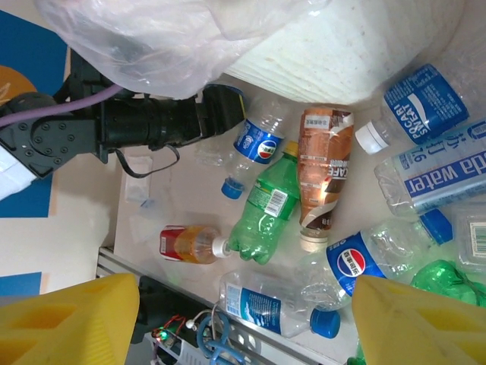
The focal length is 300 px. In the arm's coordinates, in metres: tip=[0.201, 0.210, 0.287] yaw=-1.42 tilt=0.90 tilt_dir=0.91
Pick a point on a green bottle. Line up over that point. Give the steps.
Green bottle: at (266, 209)
Spot straight below the gripper: (414, 246)
Offset right in the picture ≈ -0.152 m
Offset up in the picture ≈ 0.038 m
Picture right, in the arm's axes = (cos(yaw), sin(yaw)) = (cos(-1.42), sin(-1.42)) = (0.150, -0.989)
Picture up, in the arm's axes = (-sin(yaw), cos(yaw)) = (0.989, 0.150)
Move = offset right · picture right + offset up · picture up = -0.152 · (0.150, -0.989) + 0.038 · (0.989, 0.150) = (0.015, 0.156) m
Target = tip + move = (0.201, 0.210) + (0.015, 0.156) = (0.216, 0.366) m
Length of the move = √(0.015² + 0.156²) = 0.157 m
Lined up before moving (within 0.02 m)? 0.157 ≥ 0.02, so no
